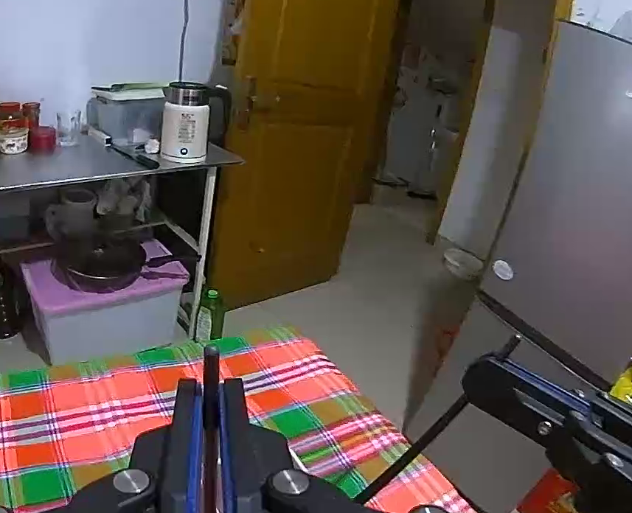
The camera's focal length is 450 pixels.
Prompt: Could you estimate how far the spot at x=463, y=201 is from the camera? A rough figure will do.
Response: 10 feet

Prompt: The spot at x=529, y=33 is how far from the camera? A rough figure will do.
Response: 8 feet

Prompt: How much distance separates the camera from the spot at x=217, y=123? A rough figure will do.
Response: 4 feet

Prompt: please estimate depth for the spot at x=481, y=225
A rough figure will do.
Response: 10 feet

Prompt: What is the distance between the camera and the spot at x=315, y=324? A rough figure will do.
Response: 7 feet

